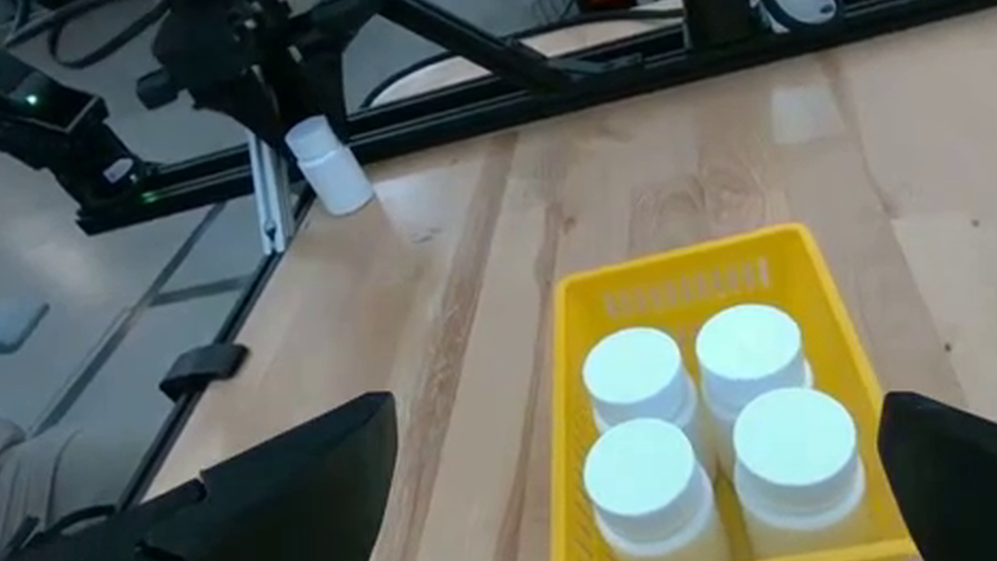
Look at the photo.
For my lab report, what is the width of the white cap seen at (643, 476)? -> Somewhere near 34 mm.
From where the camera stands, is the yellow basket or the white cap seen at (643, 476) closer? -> I'd say the white cap.
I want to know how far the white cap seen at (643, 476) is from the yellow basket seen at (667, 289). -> Estimated: 115 mm.
